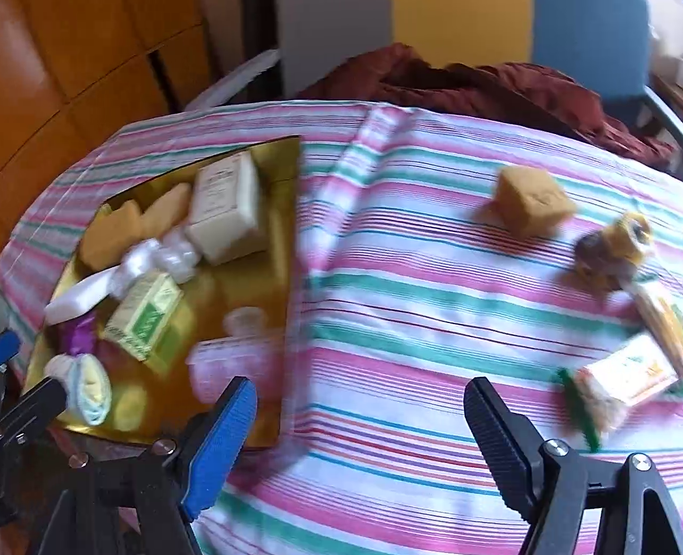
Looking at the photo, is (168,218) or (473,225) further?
(168,218)

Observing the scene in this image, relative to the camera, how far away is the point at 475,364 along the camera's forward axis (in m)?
0.193

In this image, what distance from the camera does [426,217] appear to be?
0.902 ft

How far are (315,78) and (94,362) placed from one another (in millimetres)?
996

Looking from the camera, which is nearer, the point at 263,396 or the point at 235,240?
the point at 263,396

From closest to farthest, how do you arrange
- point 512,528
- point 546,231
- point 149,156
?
1. point 512,528
2. point 546,231
3. point 149,156

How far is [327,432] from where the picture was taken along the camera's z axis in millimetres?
180

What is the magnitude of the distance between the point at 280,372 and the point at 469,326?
128 mm

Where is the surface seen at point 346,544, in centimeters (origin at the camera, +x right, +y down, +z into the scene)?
(0.0, 14.8, 13.7)

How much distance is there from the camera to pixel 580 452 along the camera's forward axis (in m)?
0.142

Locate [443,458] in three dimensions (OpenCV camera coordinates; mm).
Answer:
(58, 104, 161)

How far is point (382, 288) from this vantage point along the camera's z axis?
23.7cm

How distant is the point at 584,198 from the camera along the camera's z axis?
0.270 m

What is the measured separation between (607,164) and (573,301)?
0.252 metres

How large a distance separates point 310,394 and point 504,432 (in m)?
0.142

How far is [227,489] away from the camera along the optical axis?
0.168 m

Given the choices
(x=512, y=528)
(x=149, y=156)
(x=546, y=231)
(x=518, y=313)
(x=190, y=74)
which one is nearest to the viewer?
(x=512, y=528)

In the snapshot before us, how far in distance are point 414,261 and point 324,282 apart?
0.237ft

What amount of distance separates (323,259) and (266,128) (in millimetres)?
277

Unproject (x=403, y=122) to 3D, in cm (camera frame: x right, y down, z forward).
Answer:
(8.0, -20.7, 39.6)

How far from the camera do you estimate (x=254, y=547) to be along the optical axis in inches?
5.61

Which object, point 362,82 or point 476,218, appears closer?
point 476,218

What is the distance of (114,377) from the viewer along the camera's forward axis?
0.230 meters
